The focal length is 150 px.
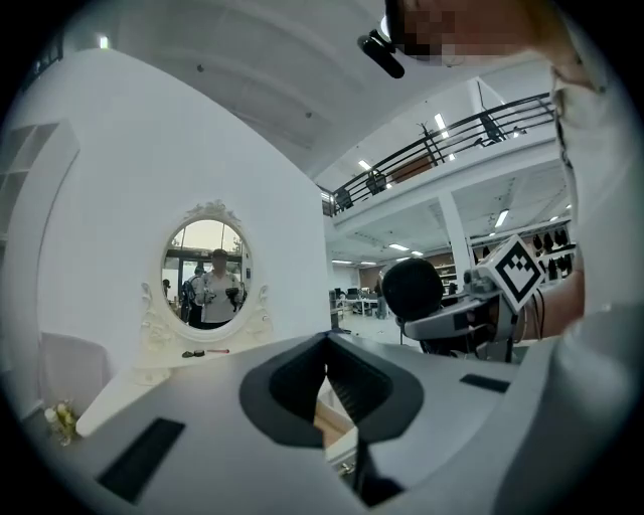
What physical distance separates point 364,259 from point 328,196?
106.16 inches

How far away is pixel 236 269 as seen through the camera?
765 mm

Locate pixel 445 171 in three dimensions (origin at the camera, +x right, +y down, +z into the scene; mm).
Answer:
(1832, -1278, 1722)

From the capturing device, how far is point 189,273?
60.8 centimetres

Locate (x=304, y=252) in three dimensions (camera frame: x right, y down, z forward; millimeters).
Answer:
(-128, -28, 1069)

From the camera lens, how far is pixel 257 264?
0.81 meters

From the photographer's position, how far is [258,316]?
0.75 m

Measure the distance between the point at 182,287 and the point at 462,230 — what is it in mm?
2877

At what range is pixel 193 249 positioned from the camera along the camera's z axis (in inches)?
24.92

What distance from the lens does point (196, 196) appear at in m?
0.62

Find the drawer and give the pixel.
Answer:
(329, 423)

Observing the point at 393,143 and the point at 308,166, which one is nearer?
the point at 393,143

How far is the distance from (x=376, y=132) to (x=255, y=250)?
4.44 m

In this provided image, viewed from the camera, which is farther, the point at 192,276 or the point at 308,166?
the point at 308,166

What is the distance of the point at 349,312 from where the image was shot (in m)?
5.78

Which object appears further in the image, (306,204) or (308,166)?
(308,166)

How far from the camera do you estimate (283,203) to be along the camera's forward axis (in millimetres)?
1012

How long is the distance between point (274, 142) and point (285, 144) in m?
0.34

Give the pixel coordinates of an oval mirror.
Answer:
[206,271]
